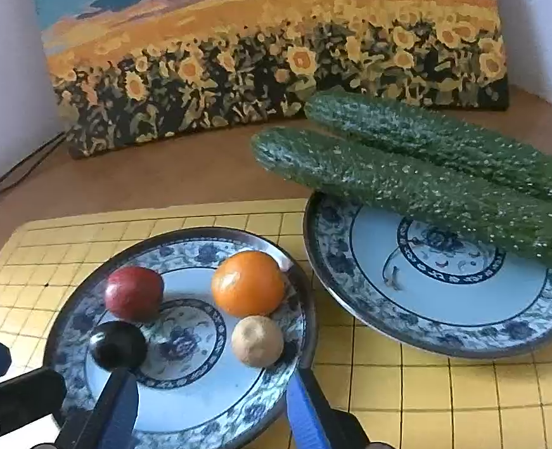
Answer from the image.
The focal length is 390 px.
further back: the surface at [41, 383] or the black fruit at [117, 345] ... black fruit at [117, 345]
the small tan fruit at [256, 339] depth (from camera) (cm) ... 16.2
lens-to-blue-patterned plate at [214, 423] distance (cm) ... 15.2
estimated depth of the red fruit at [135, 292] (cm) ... 18.9
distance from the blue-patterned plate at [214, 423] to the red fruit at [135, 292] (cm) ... 7.9
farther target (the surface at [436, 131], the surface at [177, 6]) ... surface at [177, 6]
